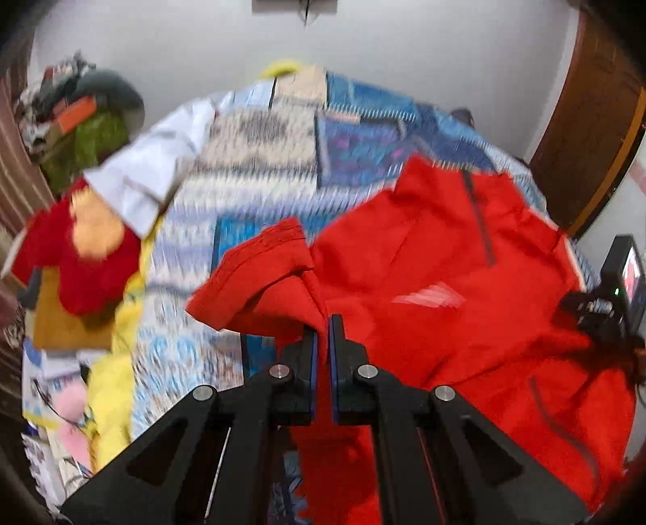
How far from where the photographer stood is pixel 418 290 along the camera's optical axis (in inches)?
11.03

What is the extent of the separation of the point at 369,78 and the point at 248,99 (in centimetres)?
103.3

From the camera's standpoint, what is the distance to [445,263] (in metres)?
0.28

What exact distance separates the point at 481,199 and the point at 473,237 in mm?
72

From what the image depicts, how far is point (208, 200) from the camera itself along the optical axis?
334 millimetres

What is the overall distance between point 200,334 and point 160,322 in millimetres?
44

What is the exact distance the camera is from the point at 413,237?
307 mm

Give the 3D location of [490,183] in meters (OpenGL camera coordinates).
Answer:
(0.273, 0.126, -0.324)

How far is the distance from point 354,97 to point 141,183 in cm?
52.9

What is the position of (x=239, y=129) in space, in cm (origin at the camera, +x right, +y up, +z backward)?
(-16.9, 26.0, -42.5)

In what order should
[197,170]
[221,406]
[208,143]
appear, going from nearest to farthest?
[221,406] → [197,170] → [208,143]

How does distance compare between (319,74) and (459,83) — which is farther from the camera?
(459,83)

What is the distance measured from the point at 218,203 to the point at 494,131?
2.12 metres

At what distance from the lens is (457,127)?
0.57 meters

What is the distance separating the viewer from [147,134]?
0.46 metres

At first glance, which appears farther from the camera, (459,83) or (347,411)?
(459,83)

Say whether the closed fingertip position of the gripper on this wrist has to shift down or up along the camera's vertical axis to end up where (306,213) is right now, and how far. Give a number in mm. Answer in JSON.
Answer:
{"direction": "up", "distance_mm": 98}

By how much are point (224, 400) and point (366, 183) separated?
345 millimetres

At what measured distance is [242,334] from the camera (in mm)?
231

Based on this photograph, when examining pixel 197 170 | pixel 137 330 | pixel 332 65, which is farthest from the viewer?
pixel 332 65

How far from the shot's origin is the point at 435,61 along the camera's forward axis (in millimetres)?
1024

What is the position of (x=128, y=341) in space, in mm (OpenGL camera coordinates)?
(-205, -85, -189)

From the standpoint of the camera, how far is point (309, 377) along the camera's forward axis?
78mm

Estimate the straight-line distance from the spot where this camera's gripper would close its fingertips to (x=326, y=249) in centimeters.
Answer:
17.6

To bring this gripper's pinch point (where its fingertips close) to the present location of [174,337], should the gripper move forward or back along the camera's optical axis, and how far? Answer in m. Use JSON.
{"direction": "forward", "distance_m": 0.062}

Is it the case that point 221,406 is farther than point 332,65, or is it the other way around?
point 332,65

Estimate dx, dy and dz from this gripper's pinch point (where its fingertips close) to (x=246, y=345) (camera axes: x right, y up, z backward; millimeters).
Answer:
(-76, -50, -97)
